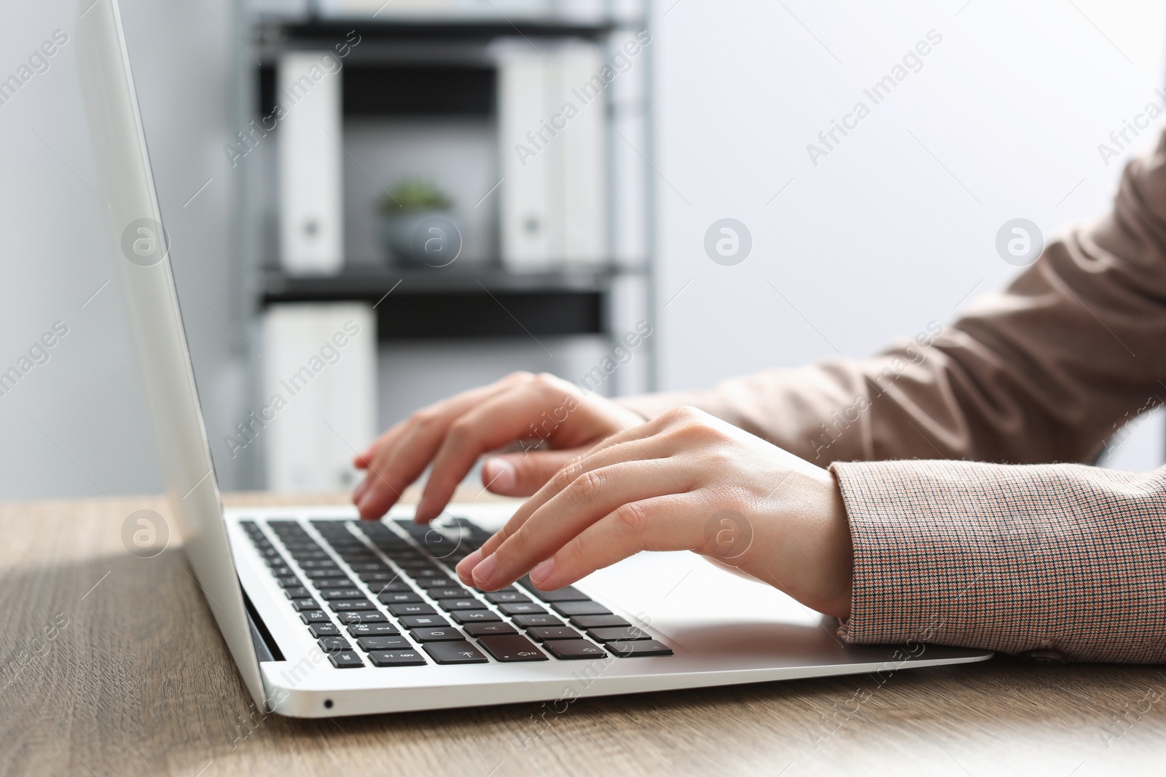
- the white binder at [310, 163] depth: 1.85 meters.
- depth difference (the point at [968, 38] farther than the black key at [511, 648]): 1.45 meters.
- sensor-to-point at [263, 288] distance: 1.94 meters.
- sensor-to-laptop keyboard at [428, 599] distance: 0.60 meters.
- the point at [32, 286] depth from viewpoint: 1.87 meters.
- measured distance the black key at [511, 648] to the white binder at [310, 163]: 1.41 meters.
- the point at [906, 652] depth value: 0.55 meters.
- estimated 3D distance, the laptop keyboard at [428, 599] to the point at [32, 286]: 1.44 meters.
